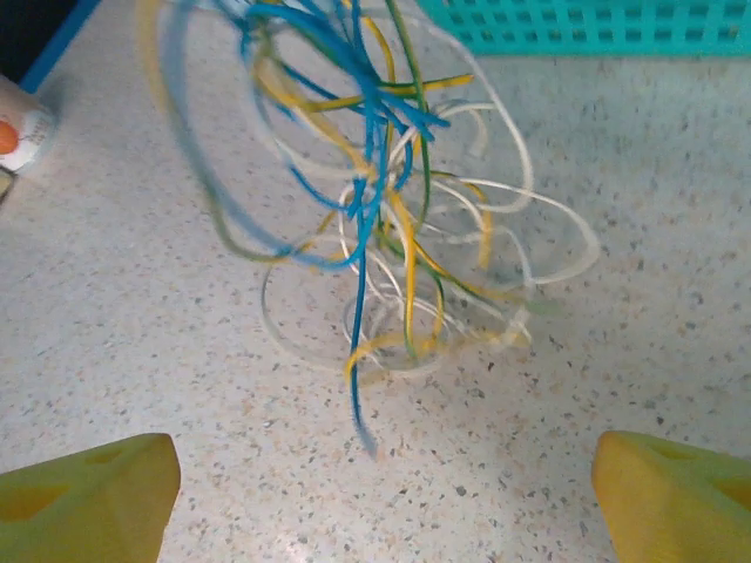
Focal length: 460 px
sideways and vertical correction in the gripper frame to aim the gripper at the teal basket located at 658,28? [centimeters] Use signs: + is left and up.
-10.8, 8.4
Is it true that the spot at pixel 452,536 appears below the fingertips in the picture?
yes
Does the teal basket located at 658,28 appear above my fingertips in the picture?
yes
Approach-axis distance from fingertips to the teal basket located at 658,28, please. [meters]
0.136
